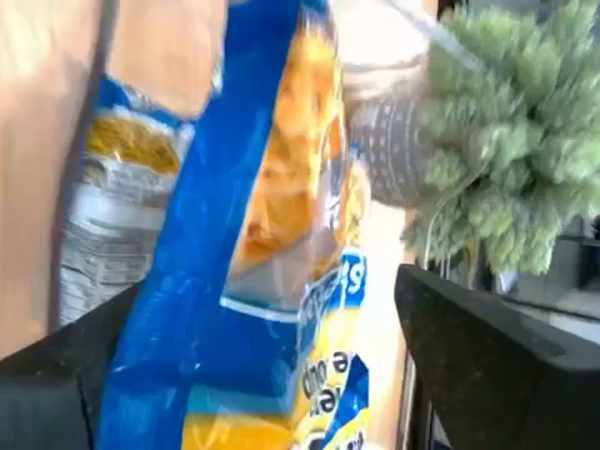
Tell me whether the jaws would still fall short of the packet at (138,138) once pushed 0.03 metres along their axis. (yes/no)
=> Yes
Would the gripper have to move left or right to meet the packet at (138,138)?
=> Left
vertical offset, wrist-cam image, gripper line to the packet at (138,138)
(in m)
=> 0.032 metres up
